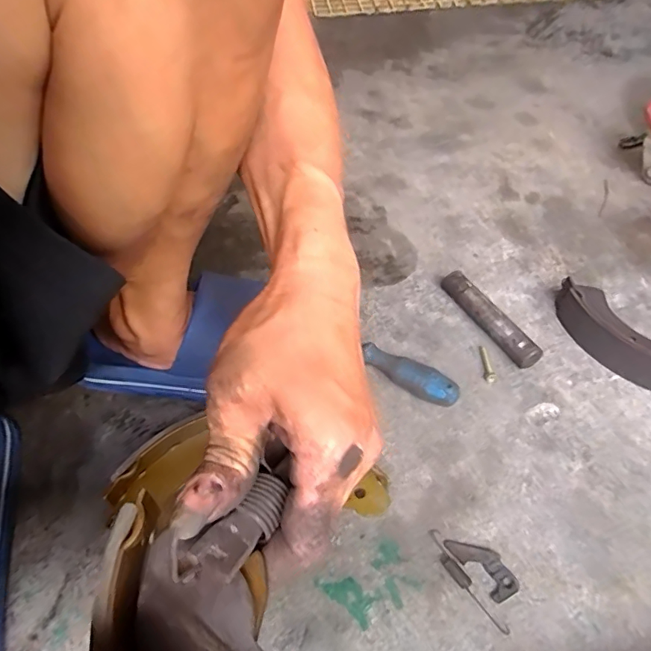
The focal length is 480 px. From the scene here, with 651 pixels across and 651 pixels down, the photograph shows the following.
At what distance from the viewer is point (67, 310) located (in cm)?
23.3

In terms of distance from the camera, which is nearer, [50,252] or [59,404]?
[50,252]

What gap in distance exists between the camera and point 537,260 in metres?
0.556

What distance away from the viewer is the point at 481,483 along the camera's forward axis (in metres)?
0.389

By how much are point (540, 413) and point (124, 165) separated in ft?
1.261

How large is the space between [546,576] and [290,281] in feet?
0.957

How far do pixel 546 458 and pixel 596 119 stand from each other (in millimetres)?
616

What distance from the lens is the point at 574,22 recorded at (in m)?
1.053

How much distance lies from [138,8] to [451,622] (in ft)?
1.247

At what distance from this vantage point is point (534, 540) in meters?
0.359

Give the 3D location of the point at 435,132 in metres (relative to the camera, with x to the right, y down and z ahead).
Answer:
(0.172, -0.301, 0.750)

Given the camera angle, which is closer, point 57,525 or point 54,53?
point 54,53

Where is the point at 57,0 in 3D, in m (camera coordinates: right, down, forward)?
(-0.082, -0.100, 0.148)

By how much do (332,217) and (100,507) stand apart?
12.10 inches

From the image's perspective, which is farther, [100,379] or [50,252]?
[100,379]

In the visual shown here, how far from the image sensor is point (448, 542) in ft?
1.181

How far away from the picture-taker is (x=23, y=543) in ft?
1.235

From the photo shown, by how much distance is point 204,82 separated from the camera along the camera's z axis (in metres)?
0.198

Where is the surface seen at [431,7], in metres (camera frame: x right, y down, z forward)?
(0.254, -0.762, 1.156)

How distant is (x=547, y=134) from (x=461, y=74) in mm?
252

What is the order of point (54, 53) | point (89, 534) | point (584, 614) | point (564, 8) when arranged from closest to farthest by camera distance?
point (54, 53) < point (584, 614) < point (89, 534) < point (564, 8)

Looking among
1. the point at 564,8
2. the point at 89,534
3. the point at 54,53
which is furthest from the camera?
the point at 564,8

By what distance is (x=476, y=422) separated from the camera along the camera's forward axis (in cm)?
42.5
